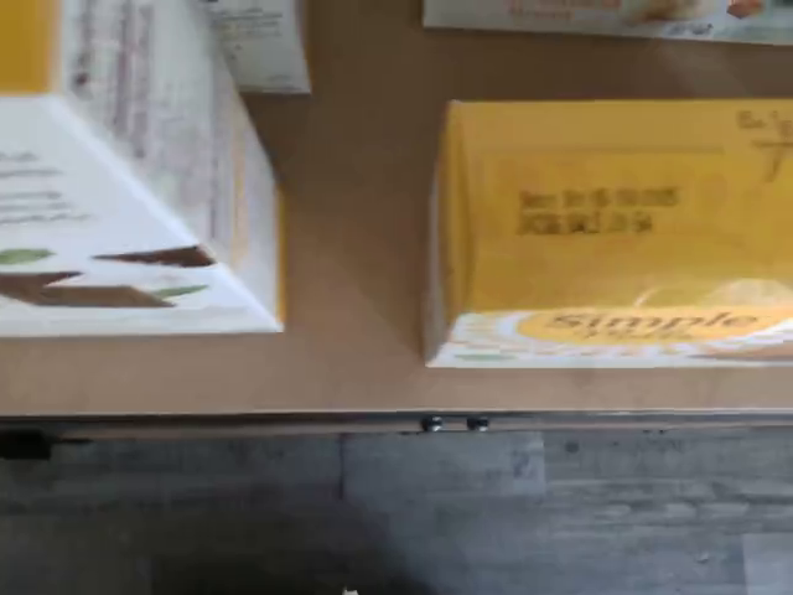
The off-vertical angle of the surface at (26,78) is 74°.
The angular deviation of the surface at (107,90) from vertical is 3°.
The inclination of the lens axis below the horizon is 81°.
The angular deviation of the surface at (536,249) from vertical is 83°.
